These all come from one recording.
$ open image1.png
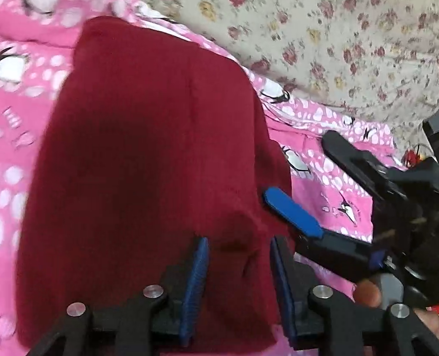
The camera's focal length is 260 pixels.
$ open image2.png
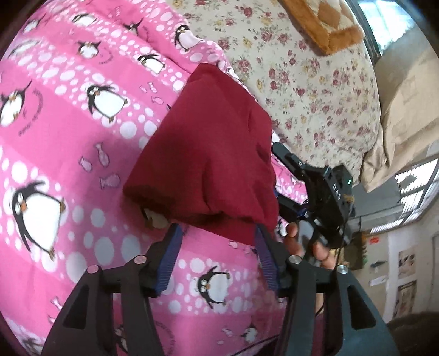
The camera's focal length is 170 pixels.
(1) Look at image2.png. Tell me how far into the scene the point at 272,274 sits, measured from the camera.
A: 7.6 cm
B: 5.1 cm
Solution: A
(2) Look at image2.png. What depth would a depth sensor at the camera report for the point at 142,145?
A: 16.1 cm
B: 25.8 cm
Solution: A
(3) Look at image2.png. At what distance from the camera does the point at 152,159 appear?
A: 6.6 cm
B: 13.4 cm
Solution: B
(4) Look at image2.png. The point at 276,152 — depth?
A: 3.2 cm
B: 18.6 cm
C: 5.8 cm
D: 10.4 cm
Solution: B
